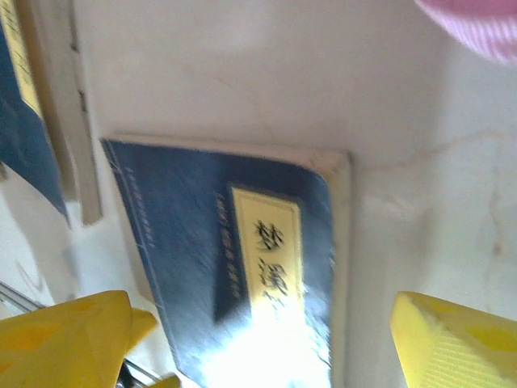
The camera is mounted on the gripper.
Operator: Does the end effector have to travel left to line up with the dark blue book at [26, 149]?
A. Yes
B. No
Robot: A.
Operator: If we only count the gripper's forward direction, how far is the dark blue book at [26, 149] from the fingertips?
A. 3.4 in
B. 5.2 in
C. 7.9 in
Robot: B.
